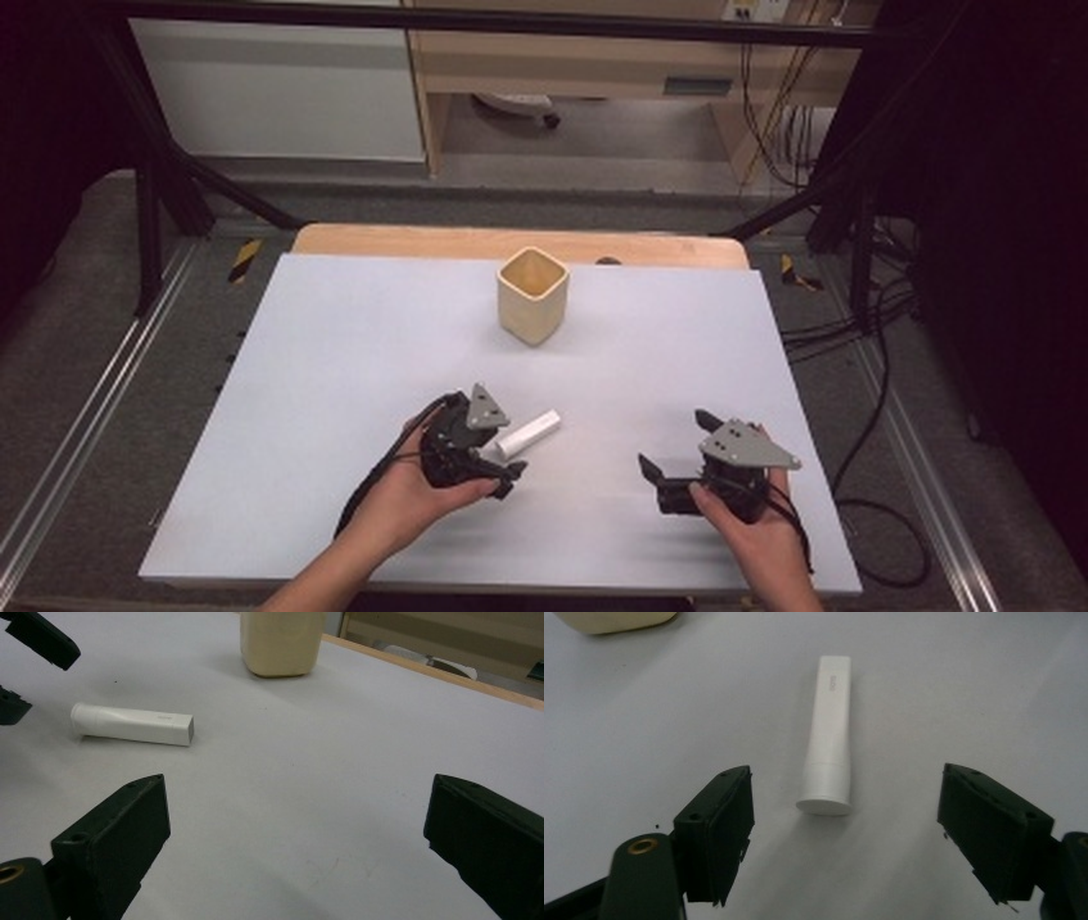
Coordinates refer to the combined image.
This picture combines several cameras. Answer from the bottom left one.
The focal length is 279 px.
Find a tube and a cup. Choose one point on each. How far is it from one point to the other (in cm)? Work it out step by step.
Tube: pixel (131, 724), depth ≈ 21.0 cm
Cup: pixel (282, 642), depth ≈ 28.5 cm
Offset across the image ≈ 15.2 cm
Depth offset = 28.5 − 21.0 = 7.5 cm
Straight-line distance = √(offset across the image² + depth offset²) = √(15.2² + 7.5²) = 16.9 cm
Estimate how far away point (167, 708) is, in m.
0.26
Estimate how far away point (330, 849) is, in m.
0.17
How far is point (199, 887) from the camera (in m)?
0.14
